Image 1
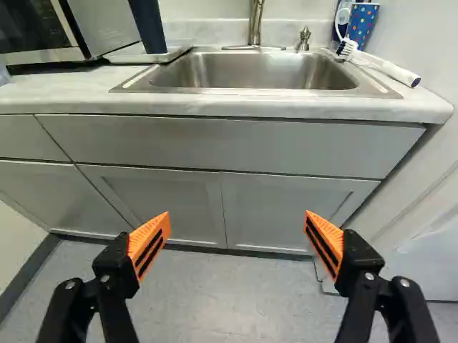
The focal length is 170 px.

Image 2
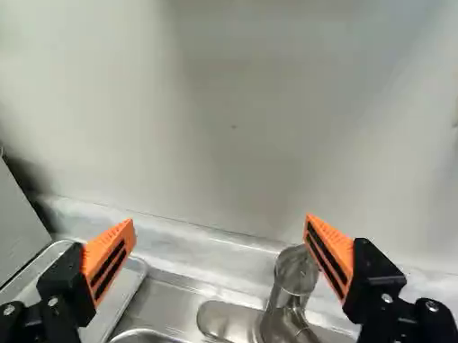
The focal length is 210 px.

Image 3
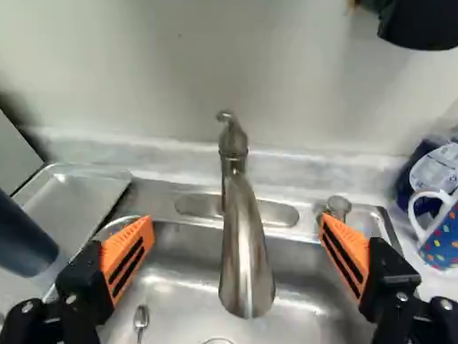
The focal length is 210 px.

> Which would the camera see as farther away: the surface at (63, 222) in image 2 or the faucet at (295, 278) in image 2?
It's the surface at (63, 222) in image 2.
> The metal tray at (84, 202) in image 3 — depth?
The depth is 48.3 cm.
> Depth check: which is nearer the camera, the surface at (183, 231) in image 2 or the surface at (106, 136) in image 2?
Pretty sure it's the surface at (106, 136) in image 2.
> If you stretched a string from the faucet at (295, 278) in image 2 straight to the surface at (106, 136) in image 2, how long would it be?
About 34.6 cm, straight-line.
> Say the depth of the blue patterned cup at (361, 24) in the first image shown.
The blue patterned cup at (361, 24) in the first image shown sits about 56.9 cm away.
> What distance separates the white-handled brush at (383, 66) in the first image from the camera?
Roughly 44.9 cm from the viewpoint.
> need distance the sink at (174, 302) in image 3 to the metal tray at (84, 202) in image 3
Somewhere around 31.4 cm.
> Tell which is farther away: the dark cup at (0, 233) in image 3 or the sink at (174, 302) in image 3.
The sink sits farther back.
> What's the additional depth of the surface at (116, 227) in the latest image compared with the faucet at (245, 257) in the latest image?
The surface at (116, 227) in the latest image is farther by 26.7 cm.
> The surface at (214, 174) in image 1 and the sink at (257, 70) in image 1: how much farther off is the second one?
It's 20.9 cm farther away.
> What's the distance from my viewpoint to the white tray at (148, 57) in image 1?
The camera is 53.2 cm from the white tray at (148, 57) in image 1.
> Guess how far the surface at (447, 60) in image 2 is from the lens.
It's 21.0 cm away.
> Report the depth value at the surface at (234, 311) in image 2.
Its depth is about 36.5 cm.
